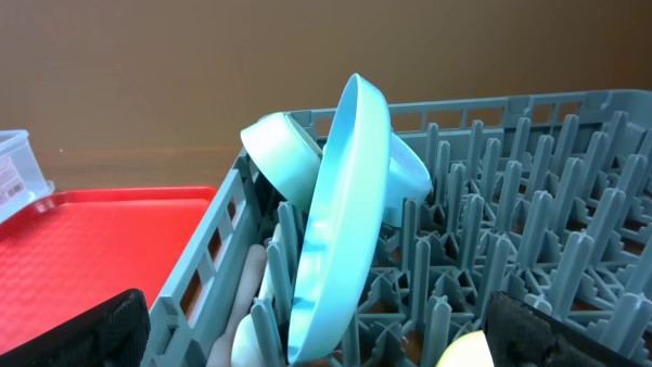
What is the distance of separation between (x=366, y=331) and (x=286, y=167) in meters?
0.153

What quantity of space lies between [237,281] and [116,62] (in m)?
0.501

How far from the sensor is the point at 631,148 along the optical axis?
40.2cm

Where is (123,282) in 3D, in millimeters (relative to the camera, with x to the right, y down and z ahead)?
(-209, 102, 357)

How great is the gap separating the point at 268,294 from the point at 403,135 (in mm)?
262

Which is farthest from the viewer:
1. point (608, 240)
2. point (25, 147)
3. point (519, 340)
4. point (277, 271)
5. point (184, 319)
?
point (25, 147)

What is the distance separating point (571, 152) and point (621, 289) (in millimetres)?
177

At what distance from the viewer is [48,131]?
667 mm

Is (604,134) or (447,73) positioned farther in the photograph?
(447,73)

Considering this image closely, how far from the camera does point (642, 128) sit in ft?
1.304

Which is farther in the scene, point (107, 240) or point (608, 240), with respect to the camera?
point (107, 240)

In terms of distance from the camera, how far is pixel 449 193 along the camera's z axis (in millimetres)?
377

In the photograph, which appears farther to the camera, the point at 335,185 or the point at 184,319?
the point at 335,185

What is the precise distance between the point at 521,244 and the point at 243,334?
0.257 metres

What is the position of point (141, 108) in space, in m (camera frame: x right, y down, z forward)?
(-0.336, -0.137, 0.627)

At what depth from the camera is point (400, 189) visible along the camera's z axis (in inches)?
11.90

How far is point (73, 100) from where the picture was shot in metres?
0.630

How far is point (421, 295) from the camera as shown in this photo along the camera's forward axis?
28.6cm

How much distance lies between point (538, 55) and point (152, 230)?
23.50 inches

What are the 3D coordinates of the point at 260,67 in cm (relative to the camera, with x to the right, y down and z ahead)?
(-10.7, -19.0, 57.3)

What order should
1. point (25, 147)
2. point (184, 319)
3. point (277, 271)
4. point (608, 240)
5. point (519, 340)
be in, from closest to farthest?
point (519, 340) → point (184, 319) → point (277, 271) → point (608, 240) → point (25, 147)

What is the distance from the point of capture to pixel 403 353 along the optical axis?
0.844ft

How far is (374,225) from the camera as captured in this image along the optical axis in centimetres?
14.0
